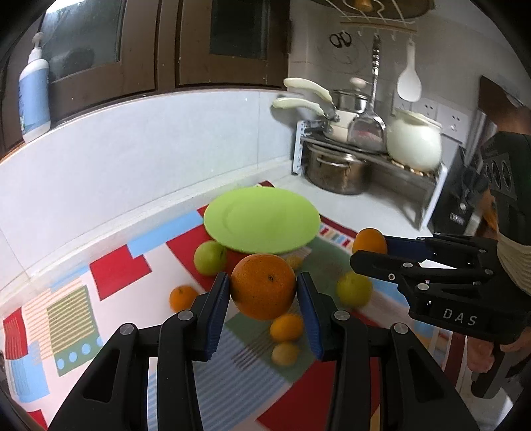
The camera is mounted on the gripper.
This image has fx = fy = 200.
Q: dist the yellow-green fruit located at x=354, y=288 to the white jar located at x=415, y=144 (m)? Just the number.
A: 0.343
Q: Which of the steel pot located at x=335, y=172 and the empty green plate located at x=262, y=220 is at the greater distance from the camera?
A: steel pot
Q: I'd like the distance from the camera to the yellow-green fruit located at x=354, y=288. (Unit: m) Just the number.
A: 0.222
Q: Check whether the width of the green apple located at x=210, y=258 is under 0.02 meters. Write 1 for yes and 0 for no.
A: 0
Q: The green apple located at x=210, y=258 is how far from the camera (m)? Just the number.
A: 0.263
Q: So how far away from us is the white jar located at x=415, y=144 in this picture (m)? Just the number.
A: 0.321
